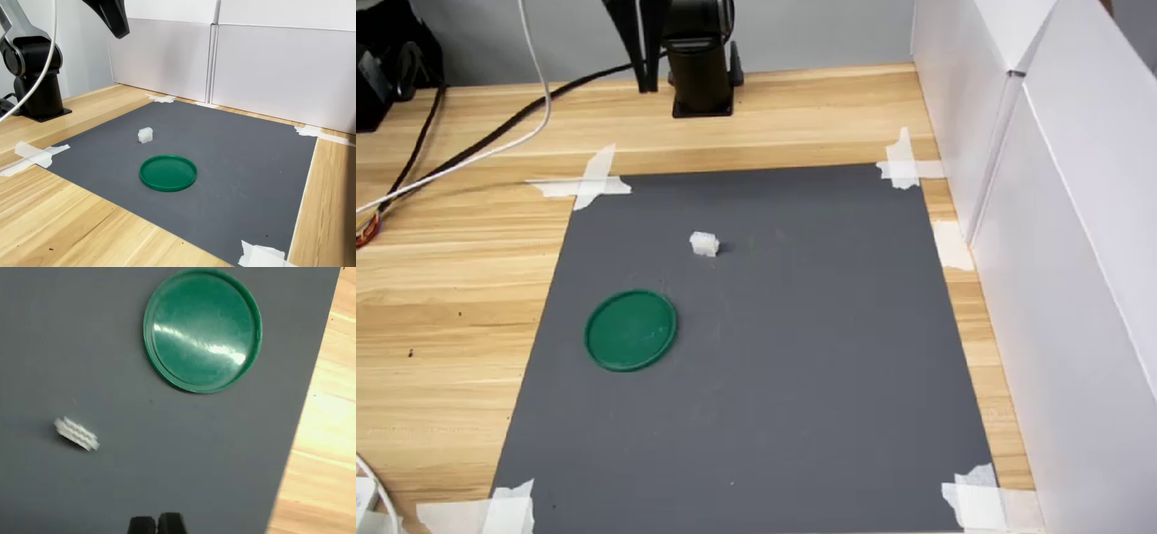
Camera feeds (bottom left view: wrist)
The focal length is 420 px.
Operator: The ridged white terminal at (76, 434): how wide?
Robot: roughly 1.2 cm
Operator: the depth at the ridged white terminal at (76, 434)?
Robot: roughly 27.6 cm
Operator: In the real world, how long is the ridged white terminal at (76, 434)?
Robot: roughly 3.6 cm
